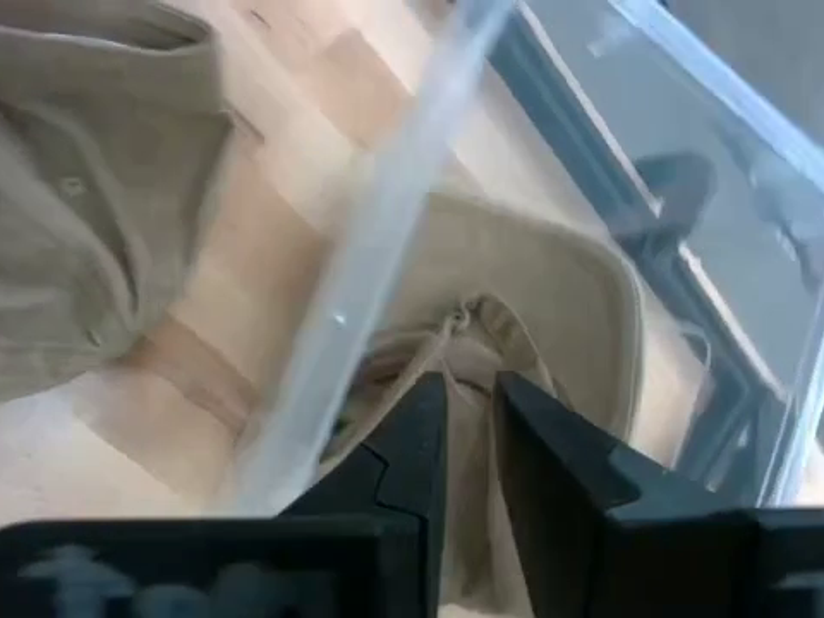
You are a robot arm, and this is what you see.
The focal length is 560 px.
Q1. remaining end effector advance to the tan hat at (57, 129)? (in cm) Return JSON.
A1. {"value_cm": 14}

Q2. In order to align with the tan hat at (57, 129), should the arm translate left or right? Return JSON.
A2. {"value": "left"}

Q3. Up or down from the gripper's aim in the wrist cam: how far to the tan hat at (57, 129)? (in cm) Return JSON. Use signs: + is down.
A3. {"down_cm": -4}

